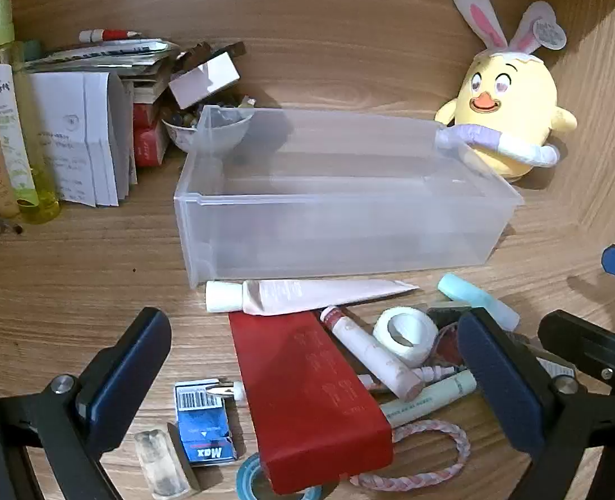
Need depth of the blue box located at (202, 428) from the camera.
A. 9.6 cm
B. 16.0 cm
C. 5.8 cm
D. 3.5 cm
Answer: B
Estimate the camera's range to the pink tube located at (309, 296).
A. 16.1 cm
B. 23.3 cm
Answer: B
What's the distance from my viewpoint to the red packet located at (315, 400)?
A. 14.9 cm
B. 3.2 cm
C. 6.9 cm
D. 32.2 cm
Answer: A
